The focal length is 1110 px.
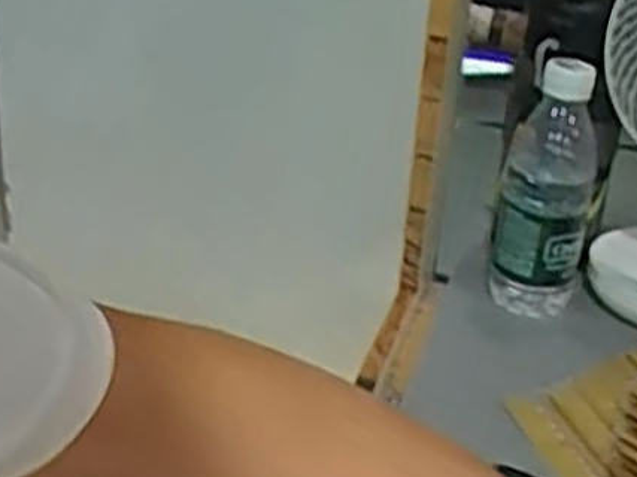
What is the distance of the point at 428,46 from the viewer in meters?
0.717

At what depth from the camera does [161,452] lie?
38.5 cm

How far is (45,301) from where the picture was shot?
353mm

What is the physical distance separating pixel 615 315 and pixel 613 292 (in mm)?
19

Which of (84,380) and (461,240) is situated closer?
(84,380)

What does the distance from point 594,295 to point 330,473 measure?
444 millimetres

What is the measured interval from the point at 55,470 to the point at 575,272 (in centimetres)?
46.4

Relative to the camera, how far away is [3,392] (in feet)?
1.087

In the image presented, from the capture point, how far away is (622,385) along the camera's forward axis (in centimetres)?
63.5

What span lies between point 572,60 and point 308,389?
0.388 m

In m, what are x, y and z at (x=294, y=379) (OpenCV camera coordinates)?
(-0.009, 0.051, 0.397)

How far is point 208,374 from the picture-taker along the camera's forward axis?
15.61 inches

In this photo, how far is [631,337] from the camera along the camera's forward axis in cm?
73.9

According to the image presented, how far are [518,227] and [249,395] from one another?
1.234 feet

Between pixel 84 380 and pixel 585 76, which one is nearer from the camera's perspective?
pixel 84 380

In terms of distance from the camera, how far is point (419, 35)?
0.720 metres

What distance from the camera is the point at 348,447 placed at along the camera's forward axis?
0.386 meters

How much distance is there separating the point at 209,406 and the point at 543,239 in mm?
395

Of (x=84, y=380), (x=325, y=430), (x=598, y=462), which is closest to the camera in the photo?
(x=84, y=380)

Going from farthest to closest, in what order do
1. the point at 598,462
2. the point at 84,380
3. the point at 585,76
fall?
the point at 585,76 → the point at 598,462 → the point at 84,380

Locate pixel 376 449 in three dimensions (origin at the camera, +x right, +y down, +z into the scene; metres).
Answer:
(0.020, 0.074, 0.386)

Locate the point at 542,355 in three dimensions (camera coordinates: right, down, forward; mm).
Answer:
(150, 78, 732)
